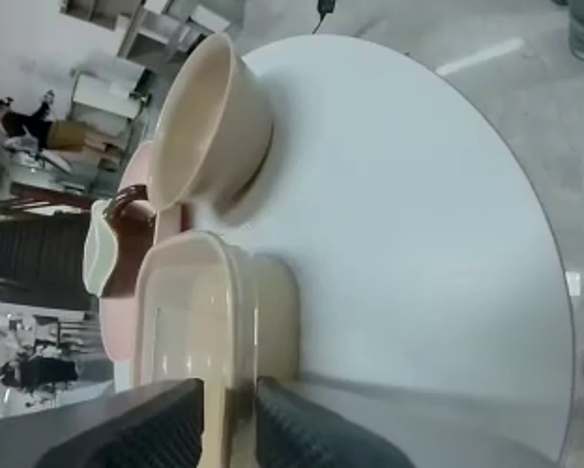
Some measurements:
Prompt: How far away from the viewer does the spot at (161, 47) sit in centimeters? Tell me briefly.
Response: Close to 231 cm.

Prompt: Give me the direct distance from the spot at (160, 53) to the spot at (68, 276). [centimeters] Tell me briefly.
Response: 376 cm or so.

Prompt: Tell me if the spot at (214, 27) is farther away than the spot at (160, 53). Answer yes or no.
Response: no

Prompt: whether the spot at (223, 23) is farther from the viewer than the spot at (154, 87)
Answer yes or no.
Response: no

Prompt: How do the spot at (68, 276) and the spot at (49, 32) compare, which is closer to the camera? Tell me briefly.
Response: The closer one is the spot at (49, 32).

